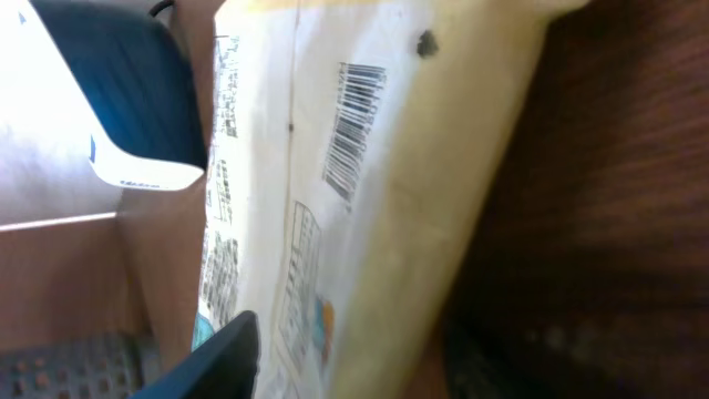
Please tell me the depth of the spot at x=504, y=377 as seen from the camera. 6 centimeters
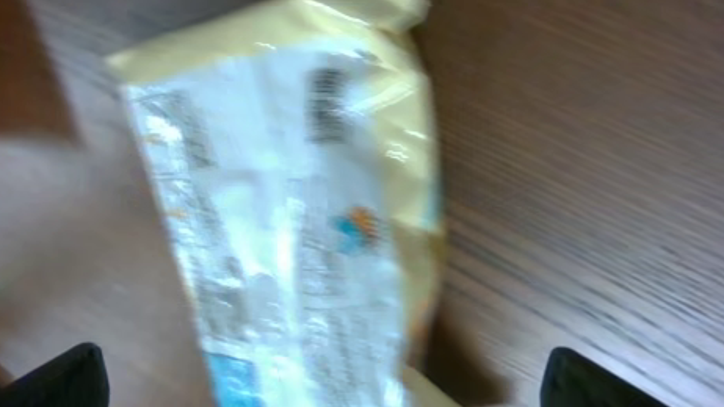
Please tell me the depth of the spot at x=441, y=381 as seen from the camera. 23 centimeters
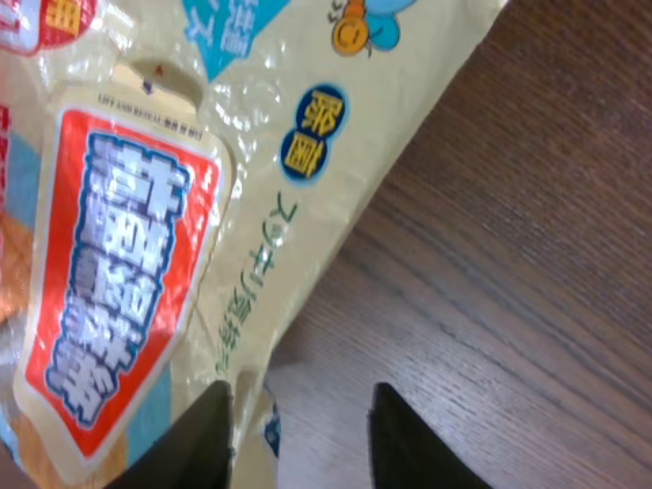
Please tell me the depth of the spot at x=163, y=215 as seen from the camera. 11 centimeters
